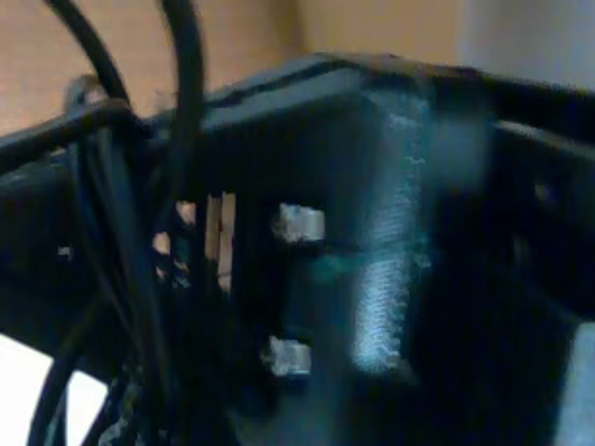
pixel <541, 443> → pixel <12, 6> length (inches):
16
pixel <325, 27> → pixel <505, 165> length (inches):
33
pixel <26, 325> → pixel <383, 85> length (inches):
3
